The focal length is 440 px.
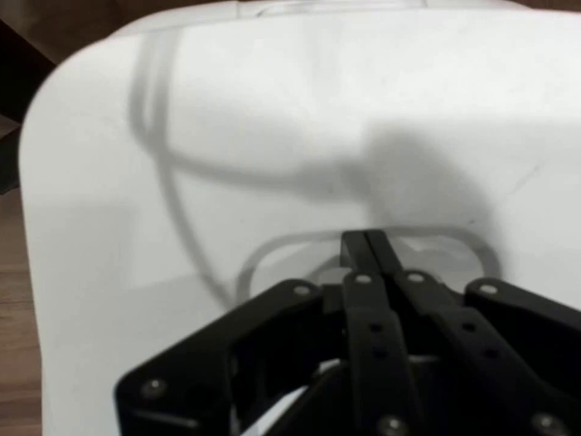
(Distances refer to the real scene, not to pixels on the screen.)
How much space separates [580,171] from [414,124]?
0.073 metres

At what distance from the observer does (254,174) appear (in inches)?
7.27

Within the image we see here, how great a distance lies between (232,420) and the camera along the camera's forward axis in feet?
0.292

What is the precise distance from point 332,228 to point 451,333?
9.3 cm

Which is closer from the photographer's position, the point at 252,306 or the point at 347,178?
the point at 252,306

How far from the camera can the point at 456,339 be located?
3.71 inches

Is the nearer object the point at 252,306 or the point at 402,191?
the point at 252,306

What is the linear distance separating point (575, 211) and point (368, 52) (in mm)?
109

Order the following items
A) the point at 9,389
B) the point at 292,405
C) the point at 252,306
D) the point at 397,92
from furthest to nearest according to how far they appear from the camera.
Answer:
the point at 9,389, the point at 397,92, the point at 252,306, the point at 292,405

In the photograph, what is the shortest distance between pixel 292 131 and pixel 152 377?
119 mm

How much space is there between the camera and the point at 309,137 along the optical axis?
7.18 inches

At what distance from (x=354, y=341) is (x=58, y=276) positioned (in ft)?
0.508

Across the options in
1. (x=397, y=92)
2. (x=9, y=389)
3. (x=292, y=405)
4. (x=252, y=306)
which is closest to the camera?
(x=292, y=405)

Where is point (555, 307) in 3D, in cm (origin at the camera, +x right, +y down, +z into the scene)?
(6.7, 2.3, 11.4)

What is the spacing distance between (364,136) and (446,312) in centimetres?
9.6

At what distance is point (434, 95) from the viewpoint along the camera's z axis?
181mm

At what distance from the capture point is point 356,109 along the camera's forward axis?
181mm

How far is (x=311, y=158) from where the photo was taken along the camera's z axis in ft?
0.602

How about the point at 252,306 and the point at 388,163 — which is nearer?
the point at 252,306

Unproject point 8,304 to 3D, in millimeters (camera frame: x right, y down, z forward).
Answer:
(-512, 157, 801)

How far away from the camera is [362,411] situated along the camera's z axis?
7.2 centimetres

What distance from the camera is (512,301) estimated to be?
0.115 m

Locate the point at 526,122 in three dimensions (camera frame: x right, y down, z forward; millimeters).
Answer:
(97, -39, 184)
